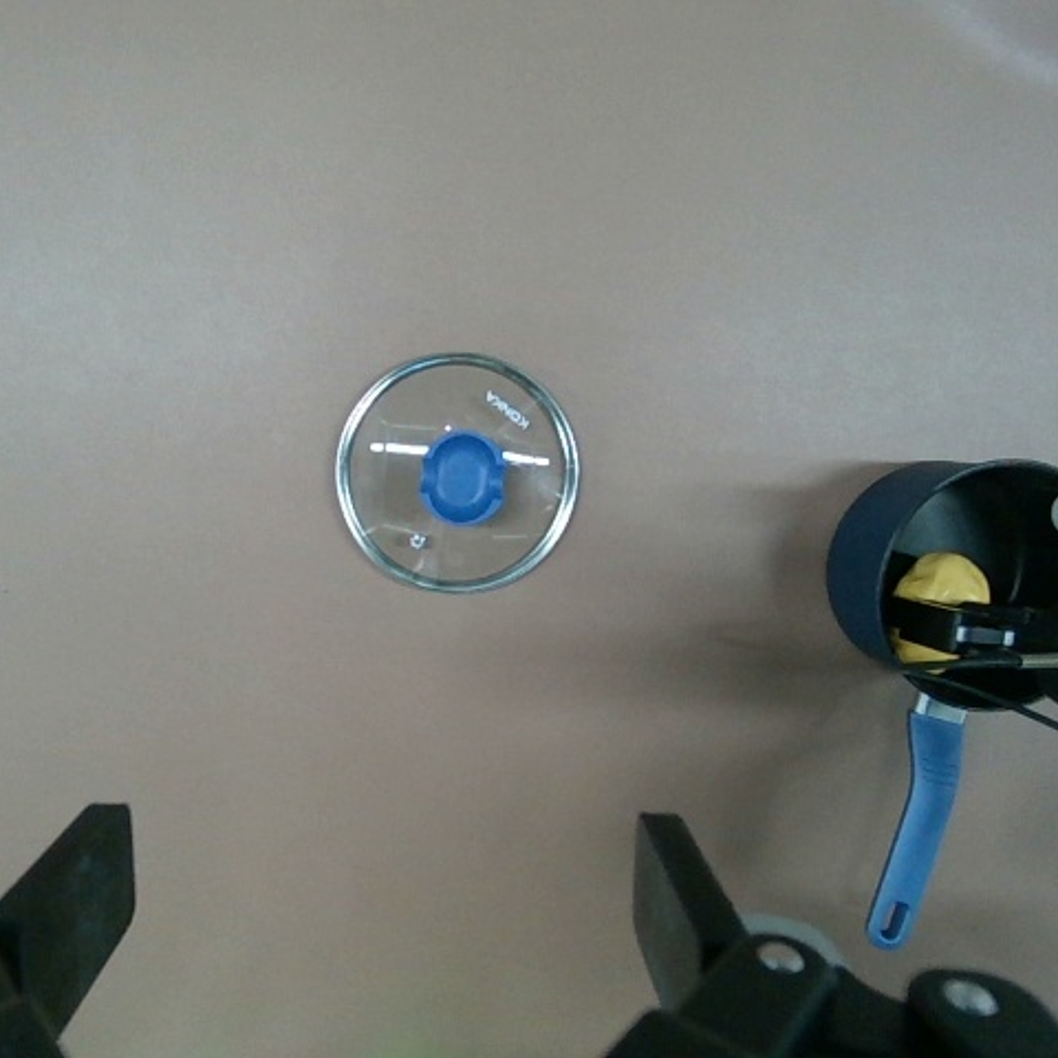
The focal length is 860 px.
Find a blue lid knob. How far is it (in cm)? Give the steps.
Position in the image: (463, 468)
Opposite edges: (461, 433), (461, 523)
Apparent size = 523 - 433 = 90 px
Real size: about 6.0 cm
Depth = focal length * real size / apparent size = 860 * 6.0 / 90 = 57.3 cm
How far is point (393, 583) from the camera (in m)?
0.63
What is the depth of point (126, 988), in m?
0.67
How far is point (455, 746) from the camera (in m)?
0.65
